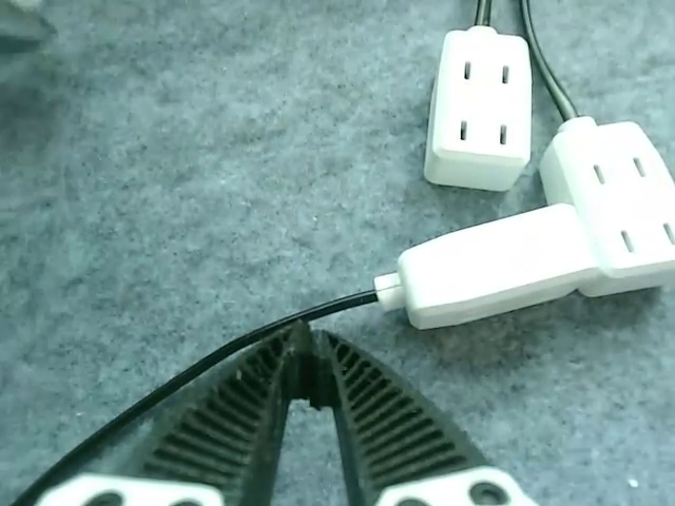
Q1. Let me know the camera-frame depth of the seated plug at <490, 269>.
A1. around 12.4 cm

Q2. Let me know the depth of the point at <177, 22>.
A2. around 18.7 cm

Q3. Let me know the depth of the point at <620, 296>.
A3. around 14.5 cm

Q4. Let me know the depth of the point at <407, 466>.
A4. around 8.0 cm

